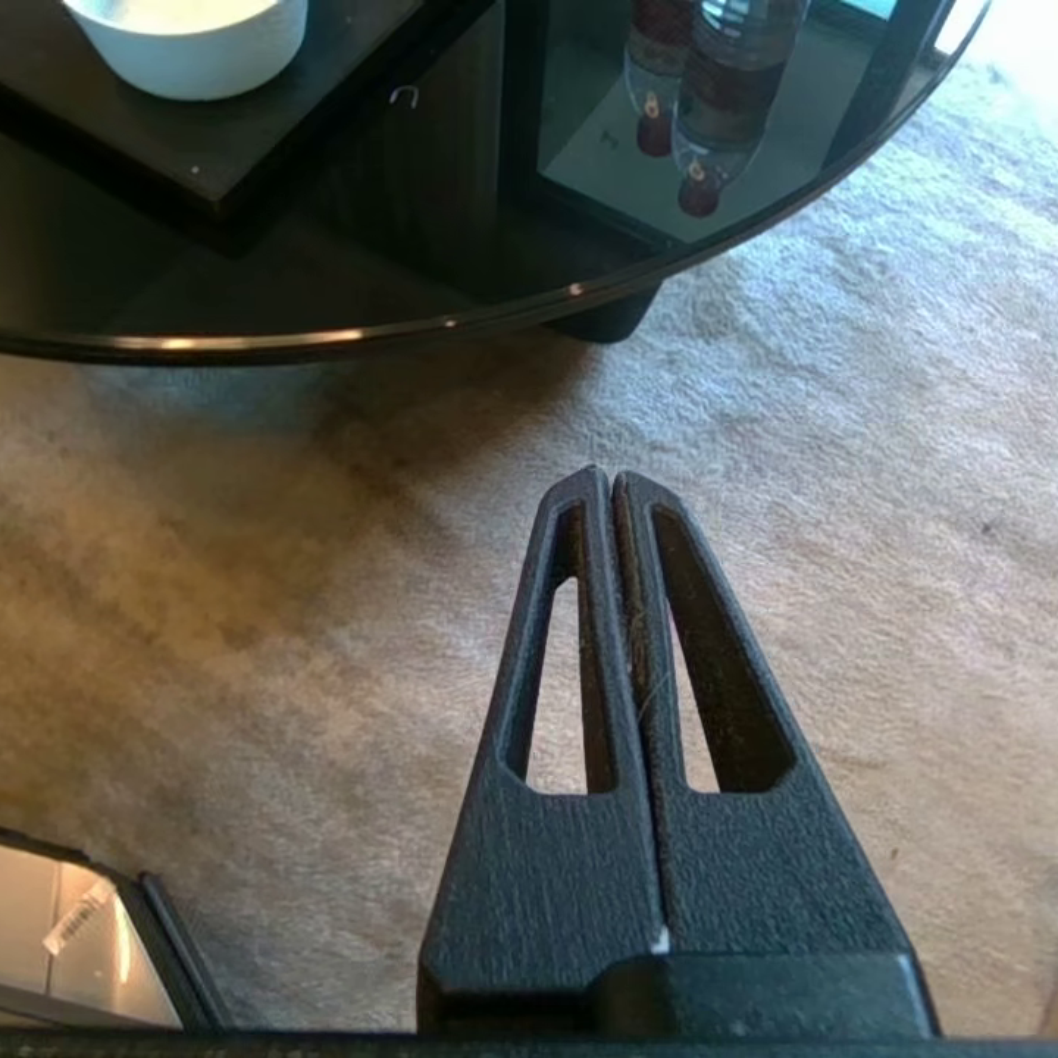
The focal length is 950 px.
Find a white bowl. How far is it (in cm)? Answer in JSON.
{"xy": [210, 63], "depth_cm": 42.5}
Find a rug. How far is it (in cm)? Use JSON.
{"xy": [105, 592], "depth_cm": 79.7}
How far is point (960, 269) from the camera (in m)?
0.996
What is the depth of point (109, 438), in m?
0.857
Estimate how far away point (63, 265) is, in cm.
41.0
